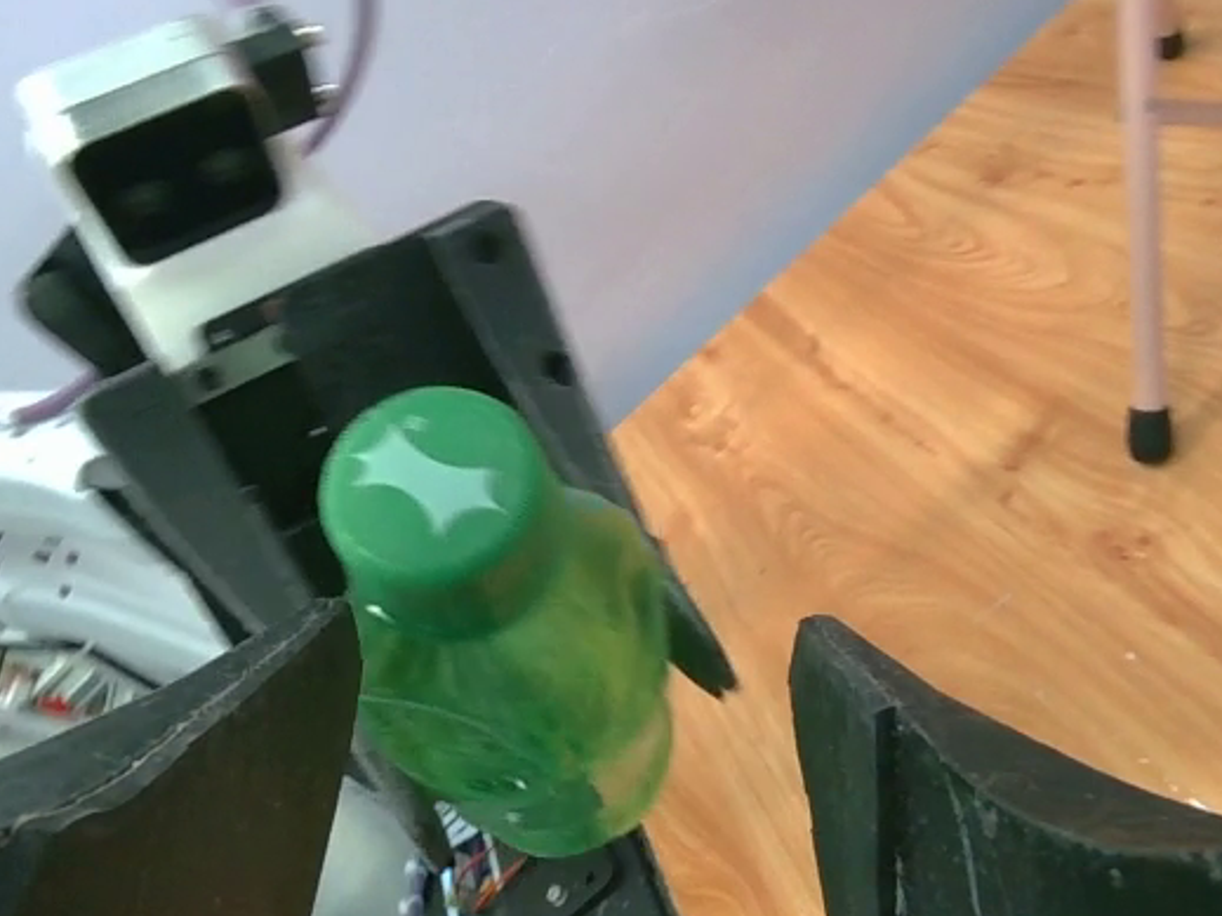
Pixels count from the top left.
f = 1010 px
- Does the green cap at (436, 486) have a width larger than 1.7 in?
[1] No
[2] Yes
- [1]
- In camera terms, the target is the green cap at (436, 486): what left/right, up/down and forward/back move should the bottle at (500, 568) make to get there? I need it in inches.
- Left: 0.3 in / up: 0.4 in / forward: 0.0 in.
